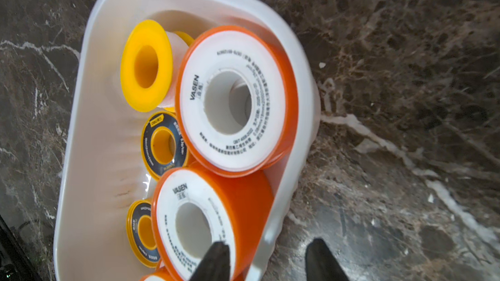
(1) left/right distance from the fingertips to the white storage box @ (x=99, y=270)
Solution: 15 centimeters to the left
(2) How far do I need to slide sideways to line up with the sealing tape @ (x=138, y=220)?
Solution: 12 centimeters to the left
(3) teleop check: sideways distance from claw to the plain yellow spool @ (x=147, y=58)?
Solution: 9 centimeters to the left
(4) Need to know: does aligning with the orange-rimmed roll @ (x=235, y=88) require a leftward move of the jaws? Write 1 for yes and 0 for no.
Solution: 1
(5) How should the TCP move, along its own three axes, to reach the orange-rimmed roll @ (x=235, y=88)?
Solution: 2 centimeters to the left, then 5 centimeters up, then 6 centimeters forward
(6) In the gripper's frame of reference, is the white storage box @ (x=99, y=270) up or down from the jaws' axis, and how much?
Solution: 11 centimeters down
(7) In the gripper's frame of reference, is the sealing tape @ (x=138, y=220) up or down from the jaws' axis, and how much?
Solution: 8 centimeters down
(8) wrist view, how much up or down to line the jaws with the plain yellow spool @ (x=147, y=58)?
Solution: 5 centimeters up
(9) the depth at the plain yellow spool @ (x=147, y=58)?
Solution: about 16 centimeters
